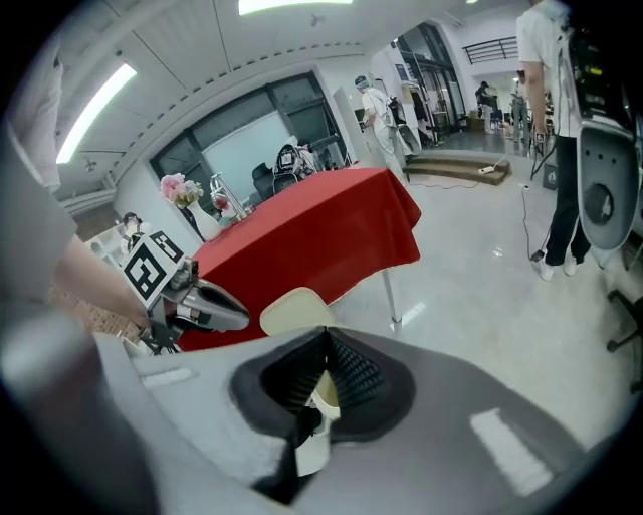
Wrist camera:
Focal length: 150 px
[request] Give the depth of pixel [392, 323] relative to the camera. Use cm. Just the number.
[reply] 78.5
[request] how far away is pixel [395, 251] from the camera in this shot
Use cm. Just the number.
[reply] 42.0
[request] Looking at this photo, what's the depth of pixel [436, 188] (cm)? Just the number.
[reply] 167.5
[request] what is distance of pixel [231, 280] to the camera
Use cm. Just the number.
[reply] 32.8
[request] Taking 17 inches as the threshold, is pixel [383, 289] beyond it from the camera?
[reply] Yes
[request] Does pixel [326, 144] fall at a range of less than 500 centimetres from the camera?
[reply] Yes
